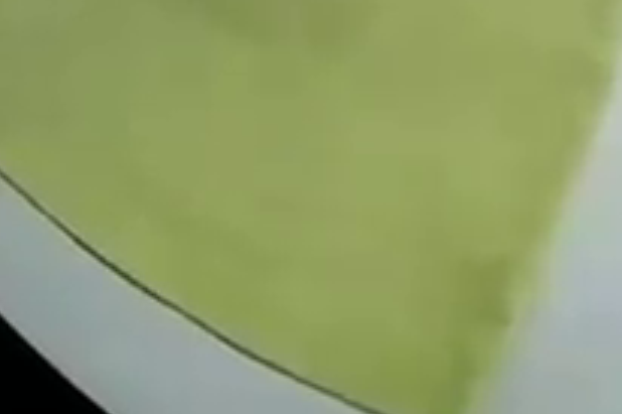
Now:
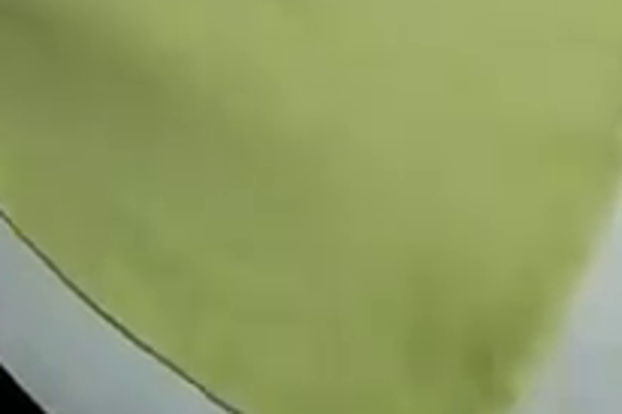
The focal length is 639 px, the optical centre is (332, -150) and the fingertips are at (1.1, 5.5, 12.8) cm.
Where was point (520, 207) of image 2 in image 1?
[507, 134]
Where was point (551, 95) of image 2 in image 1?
[528, 24]
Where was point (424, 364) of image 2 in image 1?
[427, 297]
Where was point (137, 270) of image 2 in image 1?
[154, 226]
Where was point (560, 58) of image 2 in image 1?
out of view
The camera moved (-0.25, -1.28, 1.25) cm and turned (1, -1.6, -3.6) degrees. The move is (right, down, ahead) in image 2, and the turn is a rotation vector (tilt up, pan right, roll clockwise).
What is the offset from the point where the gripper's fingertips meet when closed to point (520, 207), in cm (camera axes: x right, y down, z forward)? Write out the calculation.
Match in image 1: (507, 134)
Lens distortion: too large to triangulate
Depth ~ 16.7 cm
Right of the camera ~ 5.7 cm
Down from the camera ~ 10.9 cm
Offset = (right, down, depth) - fingertips = (5.7, 10.9, 16.7) - (1.1, 5.5, 12.8) = (4.6, 5.4, 3.9) cm
If I closed now, would that point be between the fingertips? no
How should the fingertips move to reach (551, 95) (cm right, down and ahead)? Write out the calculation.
Match in image 1: (528, 24)
Lens distortion: too large to triangulate
Depth ~ 19.2 cm
Right of the camera ~ 7.2 cm
Down from the camera ~ 8.1 cm
Offset = (right, down, depth) - fingertips = (7.2, 8.1, 19.2) - (1.1, 5.5, 12.8) = (6.1, 2.6, 6.4) cm
If I closed now, would that point be between the fingertips? no
